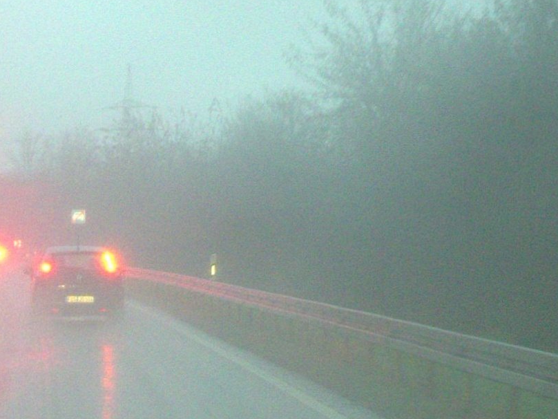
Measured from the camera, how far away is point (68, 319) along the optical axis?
41553 millimetres

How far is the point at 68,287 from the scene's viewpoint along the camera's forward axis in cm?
4157

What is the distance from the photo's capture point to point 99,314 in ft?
137

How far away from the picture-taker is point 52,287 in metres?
41.5
